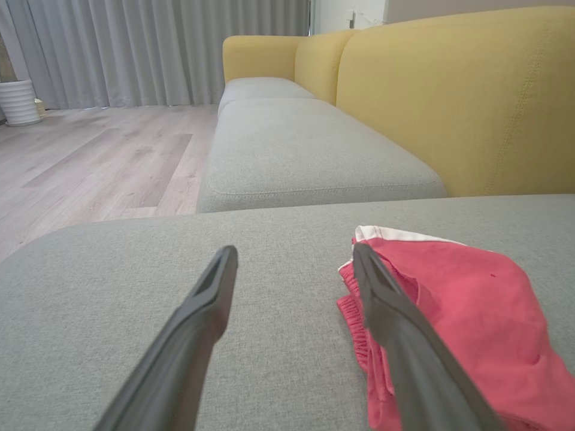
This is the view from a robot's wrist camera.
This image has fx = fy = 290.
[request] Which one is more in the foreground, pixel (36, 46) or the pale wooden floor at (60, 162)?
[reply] the pale wooden floor at (60, 162)
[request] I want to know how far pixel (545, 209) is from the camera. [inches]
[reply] 17.3 inches
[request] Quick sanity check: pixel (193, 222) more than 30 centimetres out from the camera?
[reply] yes
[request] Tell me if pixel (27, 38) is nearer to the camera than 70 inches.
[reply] no
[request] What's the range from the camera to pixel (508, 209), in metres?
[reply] 0.437 metres
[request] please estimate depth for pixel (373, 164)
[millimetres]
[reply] 674 millimetres
